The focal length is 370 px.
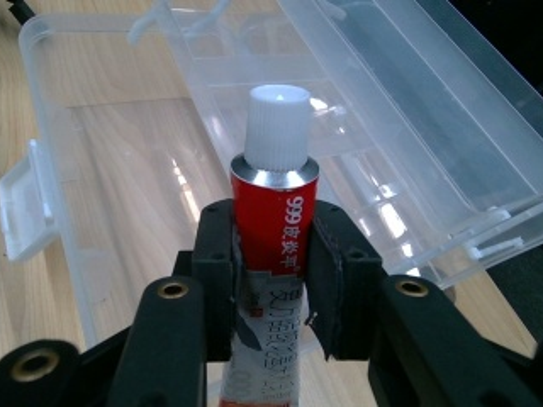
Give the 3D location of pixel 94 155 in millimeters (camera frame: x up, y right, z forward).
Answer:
(49, -178, 355)

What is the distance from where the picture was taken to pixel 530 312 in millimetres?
1385

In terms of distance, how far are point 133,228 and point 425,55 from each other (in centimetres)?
28.6

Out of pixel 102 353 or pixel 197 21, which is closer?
pixel 102 353

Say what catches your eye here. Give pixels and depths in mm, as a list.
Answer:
- box [134,153]: 371 mm
- white ribbed cap [275,126]: 82 mm

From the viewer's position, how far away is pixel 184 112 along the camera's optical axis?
1.386 ft

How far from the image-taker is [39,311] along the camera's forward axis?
26.9 centimetres

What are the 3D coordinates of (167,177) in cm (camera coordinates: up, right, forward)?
(2.7, -10.7, 37.0)

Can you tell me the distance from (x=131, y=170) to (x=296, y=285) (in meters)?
0.31

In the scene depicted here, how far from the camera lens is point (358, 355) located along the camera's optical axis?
0.08 m

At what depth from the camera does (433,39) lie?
0.994ft

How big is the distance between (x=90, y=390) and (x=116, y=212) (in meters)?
0.30

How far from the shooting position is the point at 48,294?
27.8cm

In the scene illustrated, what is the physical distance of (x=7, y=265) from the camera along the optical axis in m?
0.28

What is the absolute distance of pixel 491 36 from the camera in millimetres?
1808

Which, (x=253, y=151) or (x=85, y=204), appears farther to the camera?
(x=85, y=204)

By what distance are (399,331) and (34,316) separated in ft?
0.96

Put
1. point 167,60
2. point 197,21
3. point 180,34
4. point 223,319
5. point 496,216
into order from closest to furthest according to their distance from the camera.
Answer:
point 223,319 < point 496,216 < point 180,34 < point 197,21 < point 167,60
